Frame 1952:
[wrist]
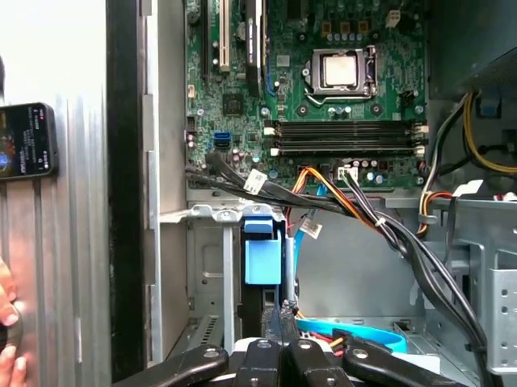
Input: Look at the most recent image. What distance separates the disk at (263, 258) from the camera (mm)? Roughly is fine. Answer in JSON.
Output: {"result_mm": 189}
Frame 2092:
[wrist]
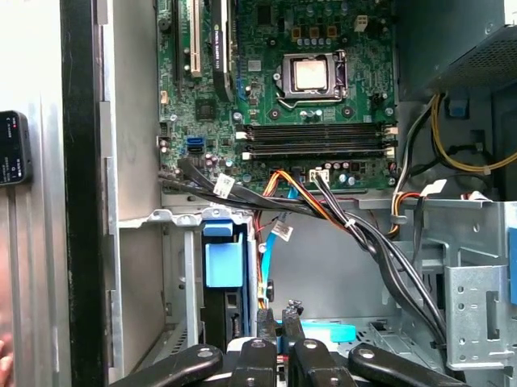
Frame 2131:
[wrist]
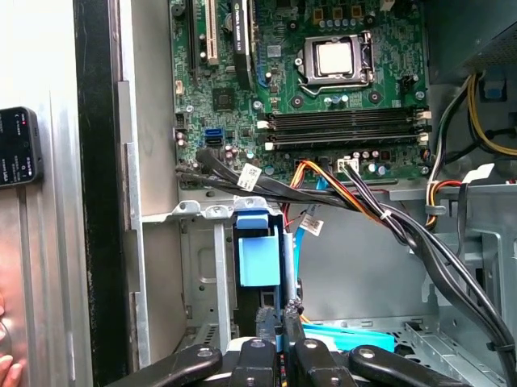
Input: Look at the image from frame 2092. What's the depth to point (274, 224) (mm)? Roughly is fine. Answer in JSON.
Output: {"result_mm": 292}
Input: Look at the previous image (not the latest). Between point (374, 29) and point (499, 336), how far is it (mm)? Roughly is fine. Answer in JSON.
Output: {"result_mm": 295}
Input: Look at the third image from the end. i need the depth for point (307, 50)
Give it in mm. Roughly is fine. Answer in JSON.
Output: {"result_mm": 326}
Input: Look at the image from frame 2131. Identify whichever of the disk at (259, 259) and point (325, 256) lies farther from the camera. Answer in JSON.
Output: {"result": "point (325, 256)"}
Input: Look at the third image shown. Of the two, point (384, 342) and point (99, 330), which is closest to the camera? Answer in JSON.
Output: {"result": "point (99, 330)"}
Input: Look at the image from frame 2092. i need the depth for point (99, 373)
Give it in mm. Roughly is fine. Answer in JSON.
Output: {"result_mm": 174}
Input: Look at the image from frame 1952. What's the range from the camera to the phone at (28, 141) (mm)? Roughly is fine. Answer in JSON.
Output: {"result_mm": 338}
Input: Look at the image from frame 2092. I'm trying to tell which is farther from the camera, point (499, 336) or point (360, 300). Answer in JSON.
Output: {"result": "point (360, 300)"}
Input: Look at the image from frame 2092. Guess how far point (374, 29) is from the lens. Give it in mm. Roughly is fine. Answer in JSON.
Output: {"result_mm": 329}
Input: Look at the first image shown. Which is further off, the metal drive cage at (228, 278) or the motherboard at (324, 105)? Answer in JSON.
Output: {"result": "motherboard"}
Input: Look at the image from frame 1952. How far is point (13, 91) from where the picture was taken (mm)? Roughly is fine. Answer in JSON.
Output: {"result_mm": 351}
